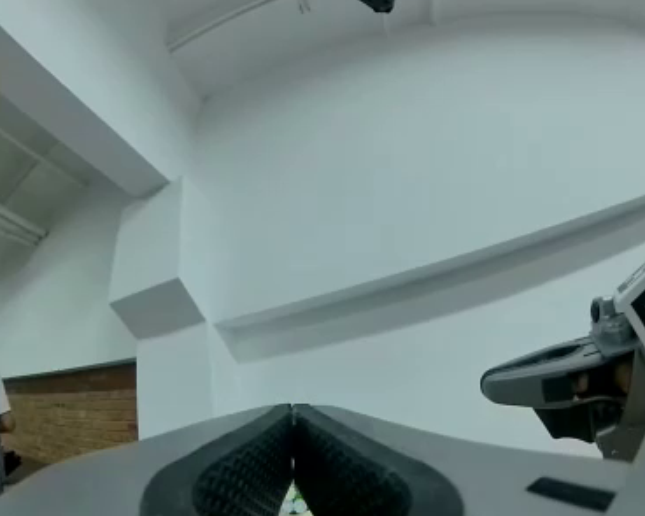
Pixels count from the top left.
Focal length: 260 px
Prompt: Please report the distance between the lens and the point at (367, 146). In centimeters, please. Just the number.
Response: 112.1

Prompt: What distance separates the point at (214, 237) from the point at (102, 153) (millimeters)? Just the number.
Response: 611

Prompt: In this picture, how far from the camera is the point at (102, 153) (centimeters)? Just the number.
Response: 84.9

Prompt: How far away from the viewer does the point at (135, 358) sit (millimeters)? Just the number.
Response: 1022

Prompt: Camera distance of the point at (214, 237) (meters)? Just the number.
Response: 1.119

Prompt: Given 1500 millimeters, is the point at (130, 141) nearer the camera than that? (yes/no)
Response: Yes.

